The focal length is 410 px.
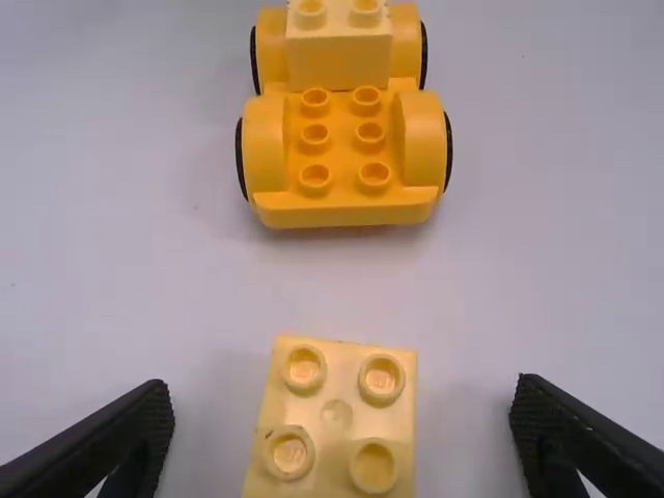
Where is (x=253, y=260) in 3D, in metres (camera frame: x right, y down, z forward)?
(-0.027, 0.002, 0.124)

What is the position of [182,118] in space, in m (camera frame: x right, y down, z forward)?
(-0.062, -0.052, 0.157)

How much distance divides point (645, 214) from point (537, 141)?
4.3 centimetres

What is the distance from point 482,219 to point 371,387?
7.2cm

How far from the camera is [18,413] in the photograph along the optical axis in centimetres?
10.2

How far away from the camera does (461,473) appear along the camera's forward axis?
0.307ft

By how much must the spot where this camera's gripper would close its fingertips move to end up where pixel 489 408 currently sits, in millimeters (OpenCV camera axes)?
(37, 5, 6)

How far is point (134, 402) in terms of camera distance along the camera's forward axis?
79 mm

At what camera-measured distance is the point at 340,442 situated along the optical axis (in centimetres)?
8.0

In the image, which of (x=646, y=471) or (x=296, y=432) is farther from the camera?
(x=296, y=432)

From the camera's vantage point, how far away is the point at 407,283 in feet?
0.390

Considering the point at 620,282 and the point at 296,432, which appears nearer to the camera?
the point at 296,432

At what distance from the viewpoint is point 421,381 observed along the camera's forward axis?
0.105m

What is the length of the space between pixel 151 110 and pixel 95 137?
2.3 cm

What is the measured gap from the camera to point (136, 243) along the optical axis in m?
0.128

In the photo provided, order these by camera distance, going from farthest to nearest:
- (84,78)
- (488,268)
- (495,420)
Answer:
(84,78), (488,268), (495,420)

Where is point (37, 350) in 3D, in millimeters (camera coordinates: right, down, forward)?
(-84, 27, 111)

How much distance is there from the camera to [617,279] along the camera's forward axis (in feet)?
0.390

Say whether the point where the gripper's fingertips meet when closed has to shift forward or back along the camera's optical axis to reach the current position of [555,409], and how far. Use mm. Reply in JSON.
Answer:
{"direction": "back", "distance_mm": 18}

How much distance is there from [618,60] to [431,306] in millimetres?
146

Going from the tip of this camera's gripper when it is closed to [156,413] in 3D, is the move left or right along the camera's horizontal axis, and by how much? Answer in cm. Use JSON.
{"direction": "left", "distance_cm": 4.1}

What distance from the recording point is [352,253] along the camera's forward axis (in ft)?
0.409

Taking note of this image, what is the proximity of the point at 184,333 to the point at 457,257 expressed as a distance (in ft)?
0.271

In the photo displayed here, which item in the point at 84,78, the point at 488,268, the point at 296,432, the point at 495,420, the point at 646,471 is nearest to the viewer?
the point at 646,471

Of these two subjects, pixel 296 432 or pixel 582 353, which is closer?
pixel 296 432

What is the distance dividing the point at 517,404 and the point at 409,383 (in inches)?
1.13

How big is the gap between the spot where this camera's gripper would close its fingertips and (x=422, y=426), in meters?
0.022
